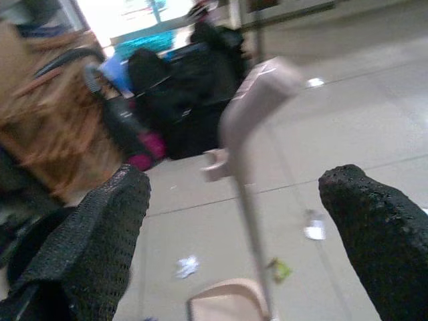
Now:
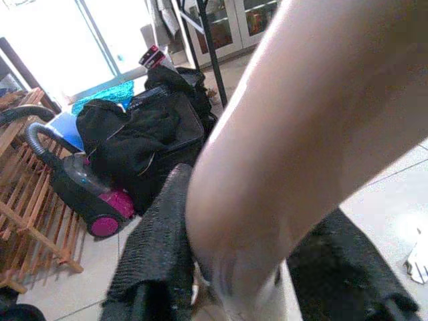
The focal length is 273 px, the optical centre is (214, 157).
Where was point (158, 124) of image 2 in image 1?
[197, 80]
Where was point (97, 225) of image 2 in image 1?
[133, 160]
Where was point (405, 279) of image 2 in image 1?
hidden
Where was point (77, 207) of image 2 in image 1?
[119, 142]
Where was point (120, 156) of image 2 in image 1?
[161, 104]
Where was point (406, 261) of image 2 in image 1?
hidden
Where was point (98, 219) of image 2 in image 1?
[135, 155]
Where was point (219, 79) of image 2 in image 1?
[258, 45]
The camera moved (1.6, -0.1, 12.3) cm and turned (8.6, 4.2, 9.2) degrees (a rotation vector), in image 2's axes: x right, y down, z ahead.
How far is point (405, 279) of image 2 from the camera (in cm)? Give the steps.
In image 1: hidden, so can't triangulate
Depth by eye ≈ 62.2 cm
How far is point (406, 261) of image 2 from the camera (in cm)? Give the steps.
In image 1: hidden, so can't triangulate
Depth by eye ≈ 65.0 cm
